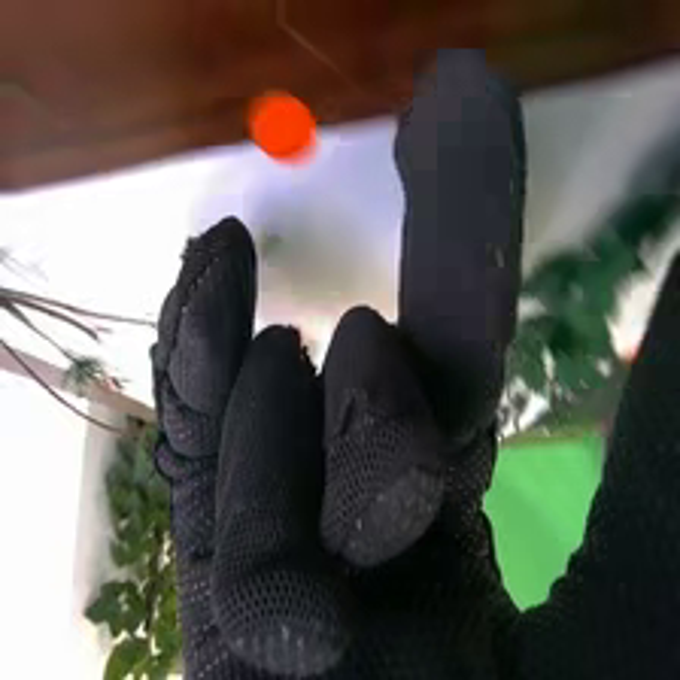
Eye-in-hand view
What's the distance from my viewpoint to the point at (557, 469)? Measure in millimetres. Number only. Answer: 1161
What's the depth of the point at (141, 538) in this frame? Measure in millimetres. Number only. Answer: 2602
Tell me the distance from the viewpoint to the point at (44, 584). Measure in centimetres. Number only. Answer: 224.1
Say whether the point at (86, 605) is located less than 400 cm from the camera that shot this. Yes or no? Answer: Yes
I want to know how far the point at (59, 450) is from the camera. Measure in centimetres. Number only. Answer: 235.3
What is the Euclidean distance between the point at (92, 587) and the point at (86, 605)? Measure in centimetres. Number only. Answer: 7.1
